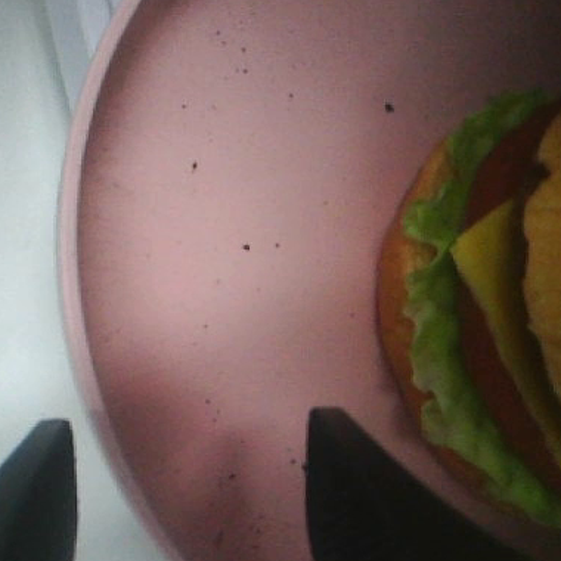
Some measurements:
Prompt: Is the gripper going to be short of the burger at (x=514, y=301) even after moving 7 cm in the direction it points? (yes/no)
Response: No.

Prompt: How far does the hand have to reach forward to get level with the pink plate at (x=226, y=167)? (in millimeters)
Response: 80

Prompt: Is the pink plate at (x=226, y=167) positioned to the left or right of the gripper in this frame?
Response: right

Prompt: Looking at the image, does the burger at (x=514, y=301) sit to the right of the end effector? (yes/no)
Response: Yes.

